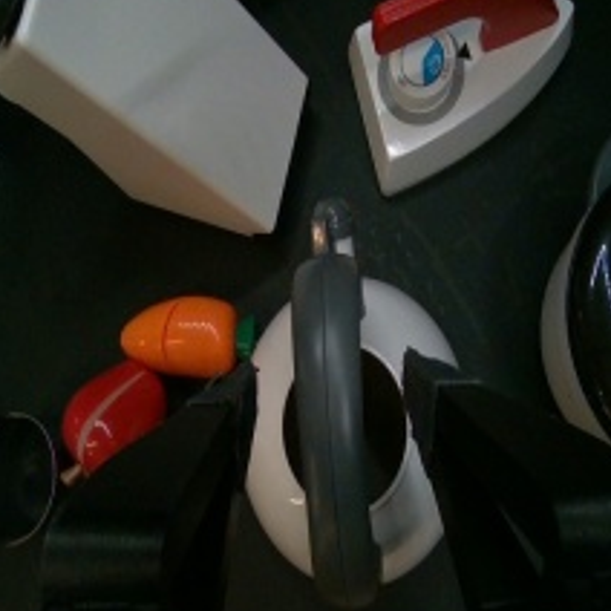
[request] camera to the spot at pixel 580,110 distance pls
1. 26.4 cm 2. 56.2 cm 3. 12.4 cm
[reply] 1
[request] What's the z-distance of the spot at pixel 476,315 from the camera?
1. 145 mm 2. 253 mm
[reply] 2
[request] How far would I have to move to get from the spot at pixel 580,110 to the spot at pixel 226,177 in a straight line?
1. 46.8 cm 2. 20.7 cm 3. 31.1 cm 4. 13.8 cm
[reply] 2
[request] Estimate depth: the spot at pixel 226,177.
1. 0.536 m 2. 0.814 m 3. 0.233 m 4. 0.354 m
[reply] 3
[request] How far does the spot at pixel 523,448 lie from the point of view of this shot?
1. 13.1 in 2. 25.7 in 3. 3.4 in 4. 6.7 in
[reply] 3
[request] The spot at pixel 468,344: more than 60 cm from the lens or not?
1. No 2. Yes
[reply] 1
